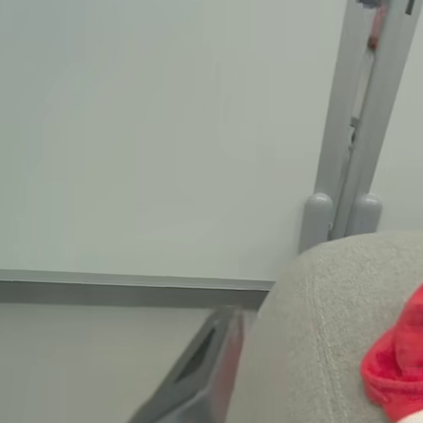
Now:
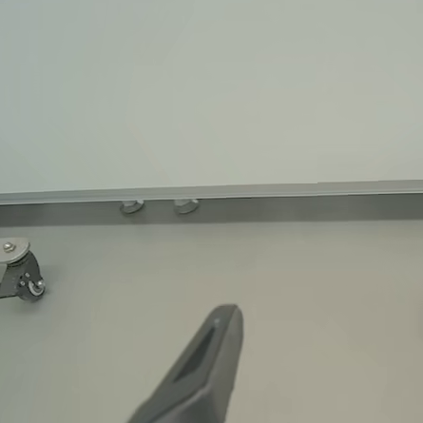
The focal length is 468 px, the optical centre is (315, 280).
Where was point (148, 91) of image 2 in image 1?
out of view
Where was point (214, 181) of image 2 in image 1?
out of view
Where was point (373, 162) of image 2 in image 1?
[117, 258]
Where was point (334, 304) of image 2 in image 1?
[68, 387]
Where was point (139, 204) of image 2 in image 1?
out of view
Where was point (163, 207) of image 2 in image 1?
out of view
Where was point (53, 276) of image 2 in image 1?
out of view
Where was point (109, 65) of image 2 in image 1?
out of view
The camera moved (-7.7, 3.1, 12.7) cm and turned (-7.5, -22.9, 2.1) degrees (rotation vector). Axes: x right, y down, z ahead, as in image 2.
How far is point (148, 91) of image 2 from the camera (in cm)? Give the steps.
In image 1: out of view, so can't triangulate
Depth by eye: about 55.0 cm
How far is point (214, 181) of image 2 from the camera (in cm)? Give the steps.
In image 1: out of view, so can't triangulate
Depth by eye: about 63.4 cm
